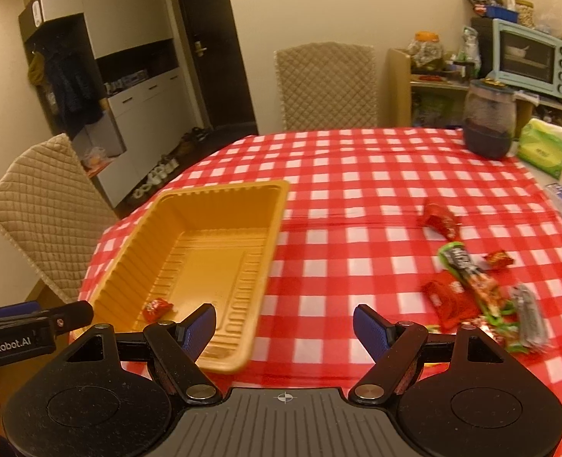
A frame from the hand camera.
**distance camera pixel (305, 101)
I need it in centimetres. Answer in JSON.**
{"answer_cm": 116.3}

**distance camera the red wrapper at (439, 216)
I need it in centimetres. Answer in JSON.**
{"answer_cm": 33.1}

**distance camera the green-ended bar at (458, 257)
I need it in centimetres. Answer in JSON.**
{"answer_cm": 28.5}

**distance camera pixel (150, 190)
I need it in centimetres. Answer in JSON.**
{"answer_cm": 221.4}

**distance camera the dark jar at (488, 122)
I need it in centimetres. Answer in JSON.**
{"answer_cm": 44.3}

